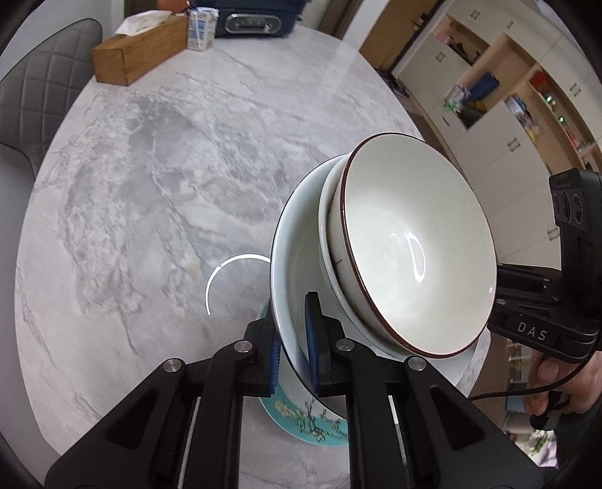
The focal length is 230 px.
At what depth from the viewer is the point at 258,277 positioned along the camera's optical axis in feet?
0.808

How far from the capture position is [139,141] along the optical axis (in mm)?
260

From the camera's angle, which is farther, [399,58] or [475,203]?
[399,58]

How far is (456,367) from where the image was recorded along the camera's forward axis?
0.348ft

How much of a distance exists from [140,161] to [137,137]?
0.175 feet

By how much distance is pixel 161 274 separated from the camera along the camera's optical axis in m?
0.216

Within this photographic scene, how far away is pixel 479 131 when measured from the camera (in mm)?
1618

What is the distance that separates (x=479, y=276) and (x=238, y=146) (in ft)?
1.027

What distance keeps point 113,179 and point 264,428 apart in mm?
349

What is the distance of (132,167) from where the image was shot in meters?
0.244

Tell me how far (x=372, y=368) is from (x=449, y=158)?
2.817 meters

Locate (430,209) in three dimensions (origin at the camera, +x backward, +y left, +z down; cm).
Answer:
(-14.1, -9.4, -2.2)

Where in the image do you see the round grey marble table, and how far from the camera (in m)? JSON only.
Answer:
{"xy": [158, 196], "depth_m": 0.243}

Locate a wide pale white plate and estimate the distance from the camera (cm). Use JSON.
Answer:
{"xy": [291, 263], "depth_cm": 11.0}

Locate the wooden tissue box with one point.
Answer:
(139, 52)

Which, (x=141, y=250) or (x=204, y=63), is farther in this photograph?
(x=204, y=63)

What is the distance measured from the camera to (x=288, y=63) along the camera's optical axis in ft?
1.430

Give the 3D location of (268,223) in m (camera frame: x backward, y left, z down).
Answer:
(-0.273, 0.029, -0.021)

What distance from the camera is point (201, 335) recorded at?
207mm

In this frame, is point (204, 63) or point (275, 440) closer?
point (275, 440)

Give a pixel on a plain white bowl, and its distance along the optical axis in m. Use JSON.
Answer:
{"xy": [326, 240], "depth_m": 0.101}
